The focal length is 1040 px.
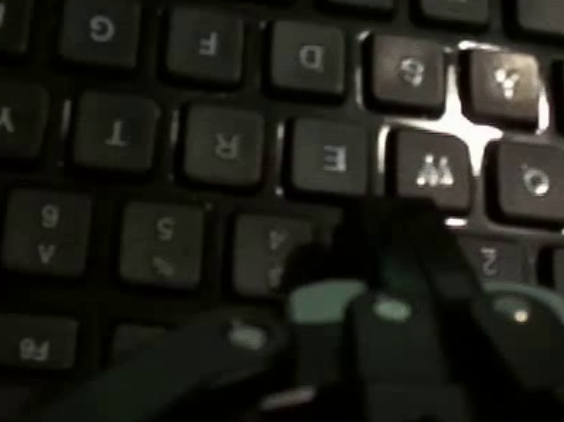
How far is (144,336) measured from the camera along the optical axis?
0.165 metres

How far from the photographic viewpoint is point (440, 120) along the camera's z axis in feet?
0.631

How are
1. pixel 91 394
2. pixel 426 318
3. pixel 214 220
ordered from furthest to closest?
pixel 214 220
pixel 426 318
pixel 91 394

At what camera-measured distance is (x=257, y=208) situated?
0.583 feet

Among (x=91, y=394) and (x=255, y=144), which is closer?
(x=91, y=394)

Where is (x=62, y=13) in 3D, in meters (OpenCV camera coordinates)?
(-0.039, -0.035, 0.179)

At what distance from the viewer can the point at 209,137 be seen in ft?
0.583

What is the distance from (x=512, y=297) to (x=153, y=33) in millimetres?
83

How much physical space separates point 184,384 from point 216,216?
6.7cm

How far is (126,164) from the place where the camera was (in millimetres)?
173

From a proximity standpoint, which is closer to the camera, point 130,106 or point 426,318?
point 426,318

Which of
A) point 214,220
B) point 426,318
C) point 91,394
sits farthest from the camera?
point 214,220

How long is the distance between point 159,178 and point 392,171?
41 millimetres

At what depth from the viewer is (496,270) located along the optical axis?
0.602ft

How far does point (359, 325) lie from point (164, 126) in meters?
0.066

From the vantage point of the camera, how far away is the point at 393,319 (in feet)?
0.422

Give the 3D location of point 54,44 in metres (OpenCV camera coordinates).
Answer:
(-0.040, -0.029, 0.177)

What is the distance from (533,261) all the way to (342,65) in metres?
0.049

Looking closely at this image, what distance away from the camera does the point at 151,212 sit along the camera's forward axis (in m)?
0.171

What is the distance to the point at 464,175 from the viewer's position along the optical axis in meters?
0.187

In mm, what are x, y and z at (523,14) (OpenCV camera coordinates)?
(46, -38, 201)

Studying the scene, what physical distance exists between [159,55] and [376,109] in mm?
41
